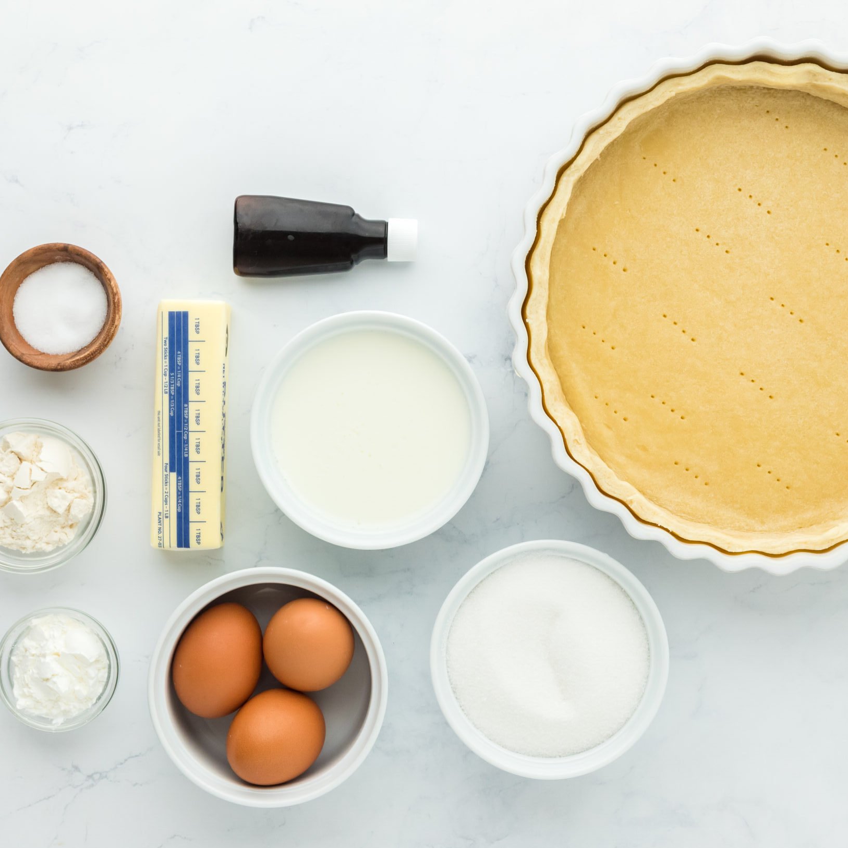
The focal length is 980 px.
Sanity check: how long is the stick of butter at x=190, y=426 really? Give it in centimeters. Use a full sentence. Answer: Measured along its longest side, the stick of butter at x=190, y=426 is about 12.3 cm.
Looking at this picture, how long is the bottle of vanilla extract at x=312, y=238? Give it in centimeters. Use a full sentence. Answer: The length of the bottle of vanilla extract at x=312, y=238 is about 9.0 cm.
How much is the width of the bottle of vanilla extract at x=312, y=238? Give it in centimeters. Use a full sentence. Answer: To fit around the bottle of vanilla extract at x=312, y=238, the fingers should spread 3.6 cm.
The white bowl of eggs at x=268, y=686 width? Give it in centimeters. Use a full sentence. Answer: A grasp on the white bowl of eggs at x=268, y=686 requires a jaw opening of about 11.3 cm.
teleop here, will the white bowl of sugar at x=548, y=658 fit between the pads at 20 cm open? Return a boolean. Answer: true
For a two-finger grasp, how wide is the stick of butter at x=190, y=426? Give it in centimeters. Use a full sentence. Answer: In reality, the stick of butter at x=190, y=426 is 3.6 cm wide.
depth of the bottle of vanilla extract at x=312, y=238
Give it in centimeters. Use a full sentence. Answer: The image puts the bottle of vanilla extract at x=312, y=238 at a depth of 48.9 cm.
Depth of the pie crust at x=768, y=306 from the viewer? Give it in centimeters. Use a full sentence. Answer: The image puts the pie crust at x=768, y=306 at a depth of 45.9 cm.
